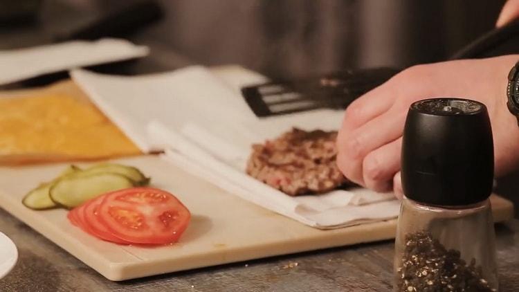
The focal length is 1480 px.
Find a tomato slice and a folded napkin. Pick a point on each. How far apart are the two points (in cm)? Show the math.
Tomato slice: pixel (144, 215), depth ≈ 115.9 cm
Folded napkin: pixel (223, 138), depth ≈ 139.1 cm
Difference in the image plane ≈ 8.3 cm
Depth difference = 139.1 - 115.9 = 23.2 cm
Straight-line distance = √(difference in the image plane² + depth difference²) = √(8.3² + 23.2²) = 24.6 cm
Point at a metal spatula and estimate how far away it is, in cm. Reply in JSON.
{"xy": [313, 91], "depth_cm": 143.1}
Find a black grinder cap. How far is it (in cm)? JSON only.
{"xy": [447, 152], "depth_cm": 99.1}
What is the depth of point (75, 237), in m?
1.16
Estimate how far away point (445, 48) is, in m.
1.60
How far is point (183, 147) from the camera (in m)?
1.36
